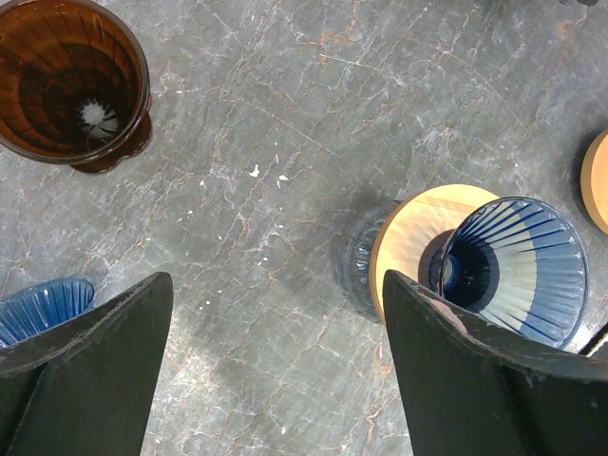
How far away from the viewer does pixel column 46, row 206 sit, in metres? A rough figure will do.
about 0.31 metres

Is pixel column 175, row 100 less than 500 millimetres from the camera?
yes

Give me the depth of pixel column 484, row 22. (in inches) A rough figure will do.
about 16 inches

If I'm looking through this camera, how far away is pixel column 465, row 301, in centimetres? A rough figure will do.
about 29 centimetres

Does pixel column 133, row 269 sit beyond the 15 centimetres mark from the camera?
yes

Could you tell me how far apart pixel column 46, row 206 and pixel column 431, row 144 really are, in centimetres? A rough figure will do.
about 34 centimetres

